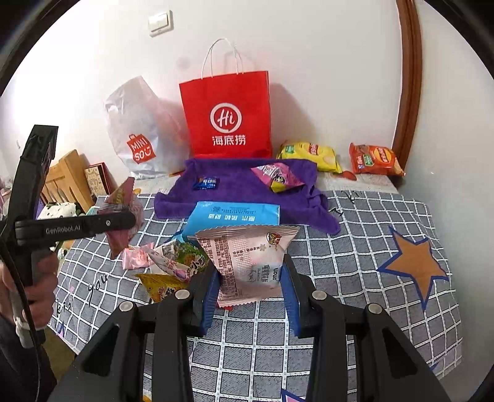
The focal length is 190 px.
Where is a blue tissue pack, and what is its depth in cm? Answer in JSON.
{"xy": [235, 215], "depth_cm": 31.7}
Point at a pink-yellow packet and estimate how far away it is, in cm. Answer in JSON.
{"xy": [278, 178], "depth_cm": 41.6}
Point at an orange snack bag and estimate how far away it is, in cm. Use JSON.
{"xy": [374, 159], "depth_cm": 49.6}
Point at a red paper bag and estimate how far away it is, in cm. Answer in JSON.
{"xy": [227, 117], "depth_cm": 45.5}
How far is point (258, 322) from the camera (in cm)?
23.1
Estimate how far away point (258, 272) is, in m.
0.105
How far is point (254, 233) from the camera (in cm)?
10.3
